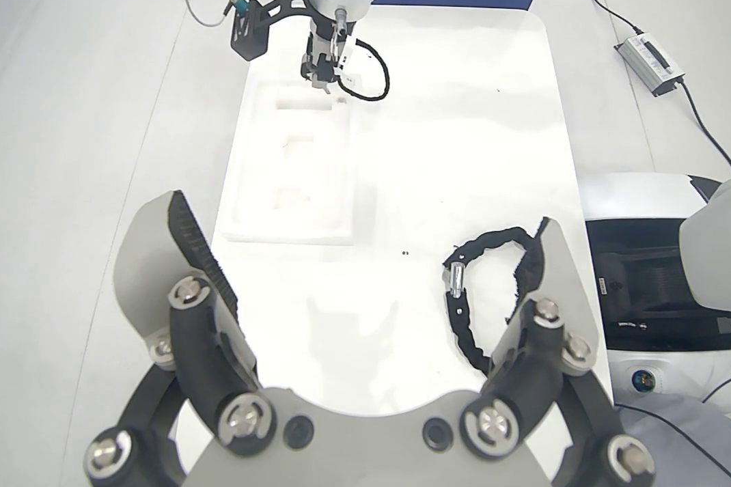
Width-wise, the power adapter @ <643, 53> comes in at 0.5 feet.
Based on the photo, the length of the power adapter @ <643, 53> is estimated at 0.9 feet.
